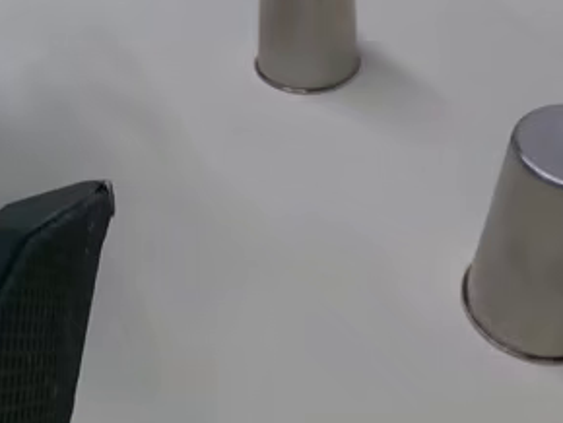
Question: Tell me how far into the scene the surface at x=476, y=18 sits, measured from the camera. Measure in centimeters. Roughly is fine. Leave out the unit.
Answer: 44

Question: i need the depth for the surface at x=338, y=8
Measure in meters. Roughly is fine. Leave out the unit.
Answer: 0.37

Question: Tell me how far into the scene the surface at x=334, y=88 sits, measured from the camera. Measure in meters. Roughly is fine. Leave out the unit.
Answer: 0.40

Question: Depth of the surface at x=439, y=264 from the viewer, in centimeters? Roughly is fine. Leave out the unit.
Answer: 31

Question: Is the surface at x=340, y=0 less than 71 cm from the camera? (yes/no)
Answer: yes

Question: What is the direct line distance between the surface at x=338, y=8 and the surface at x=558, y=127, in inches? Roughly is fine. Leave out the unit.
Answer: 6

